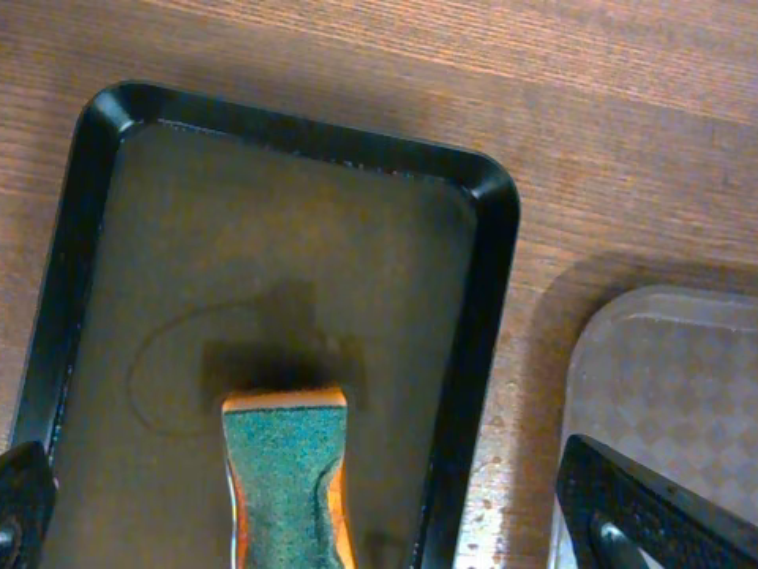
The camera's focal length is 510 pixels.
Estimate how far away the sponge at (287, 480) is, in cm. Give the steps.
Physical size ≈ 4.5 cm
Edge pixels: (229, 483), (343, 478)
Size in pixels = √((343 - 229)² + (483 - 478)²) = 114 px
Depth = focal length · physical size / size in pixels = 510 · 4.5 / 114 = 20.1 cm
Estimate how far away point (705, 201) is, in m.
0.263
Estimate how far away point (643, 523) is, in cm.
7.2
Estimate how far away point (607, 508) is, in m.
0.080
